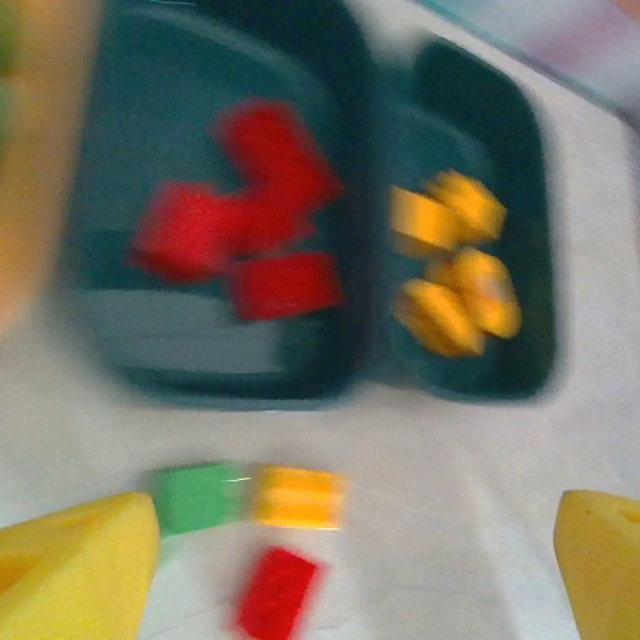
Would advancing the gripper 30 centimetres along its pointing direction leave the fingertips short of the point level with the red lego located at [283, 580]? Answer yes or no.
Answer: no
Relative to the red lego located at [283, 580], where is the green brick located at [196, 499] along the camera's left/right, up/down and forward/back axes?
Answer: 4.2 centimetres to the left, then 4.9 centimetres up, then 1.5 centimetres back
